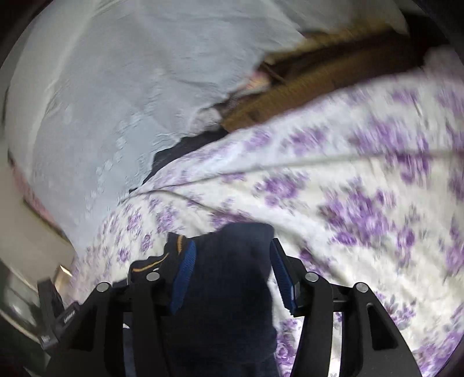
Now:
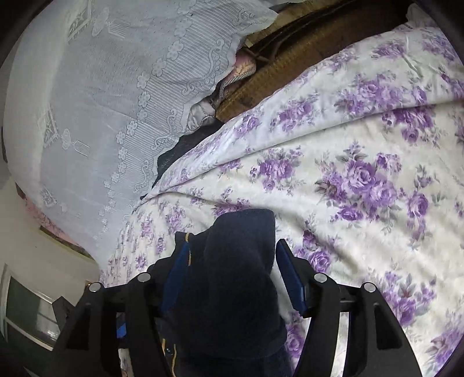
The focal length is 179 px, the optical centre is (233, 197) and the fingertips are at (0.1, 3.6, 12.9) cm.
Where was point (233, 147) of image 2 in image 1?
[240, 159]
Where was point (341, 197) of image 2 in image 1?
[339, 223]
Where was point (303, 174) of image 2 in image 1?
[306, 197]
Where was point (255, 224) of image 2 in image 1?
[258, 237]
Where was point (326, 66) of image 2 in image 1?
[342, 99]
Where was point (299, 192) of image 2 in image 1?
[300, 213]
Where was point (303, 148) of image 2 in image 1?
[310, 173]
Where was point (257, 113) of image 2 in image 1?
[269, 131]
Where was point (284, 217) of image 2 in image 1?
[283, 234]
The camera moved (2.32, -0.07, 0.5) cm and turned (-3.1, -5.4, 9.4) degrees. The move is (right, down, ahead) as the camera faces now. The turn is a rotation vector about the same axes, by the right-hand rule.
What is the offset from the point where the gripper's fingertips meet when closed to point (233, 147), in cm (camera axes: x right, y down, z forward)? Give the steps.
Match in image 1: (240, 159)
Lens distortion: small
Without the rotation = (240, 159) rotated by (3.1, 5.4, -9.4) degrees = (250, 146)
Parallax in x = 250 - 233 = 17 px
Pixels from centre = 250 - 233 = 17 px
Depth = (focal length * move right - pixels from centre * move ahead) / parallax = (179 * 2.32 - 17 * 0.5) / 17 = (415.28 - 8.5) / 17 = 406.78 / 17 = 23.9 cm
Right of the camera ~ 0.0 cm
Down from the camera ~ -6.9 cm
Offset = (right, down, depth) - fingertips = (0.0, -6.9, 23.9) - (0.1, 3.6, 12.9) = (-0.1, -10.5, 11.0) cm
Between the fingers? no
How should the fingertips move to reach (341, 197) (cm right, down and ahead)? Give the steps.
Match in image 1: (339, 223)
Lens distortion: too large to triangulate
Depth ~ 12.5 cm
Right of the camera ~ 8.7 cm
Down from the camera ~ 0.0 cm
Offset = (right, down, depth) - fingertips = (8.7, 0.0, 12.5) - (0.1, 3.6, 12.9) = (8.6, -3.6, -0.4) cm
Between the fingers? no
